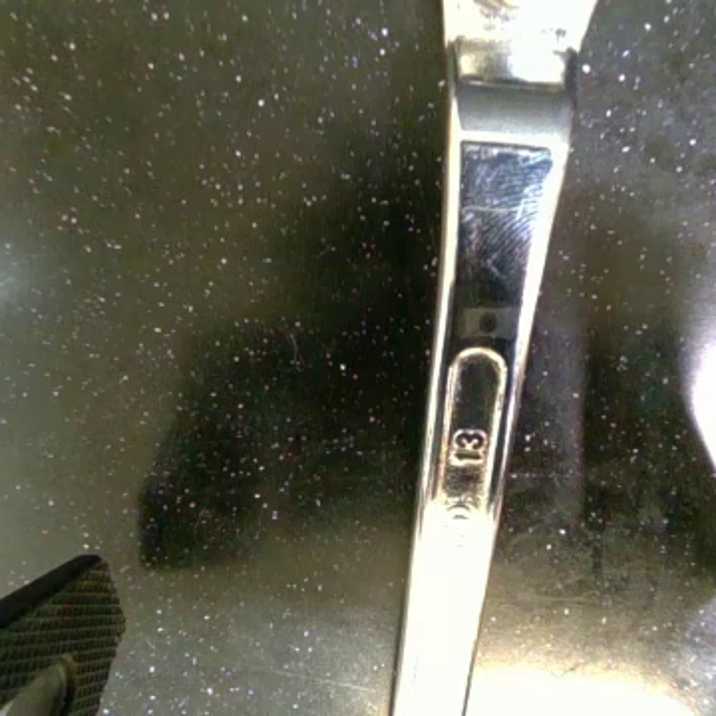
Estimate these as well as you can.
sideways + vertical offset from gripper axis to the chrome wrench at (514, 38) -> Move the gripper 1.1cm right and 7.5cm up.
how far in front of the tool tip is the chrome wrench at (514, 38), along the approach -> 2.1cm from the fingertips.
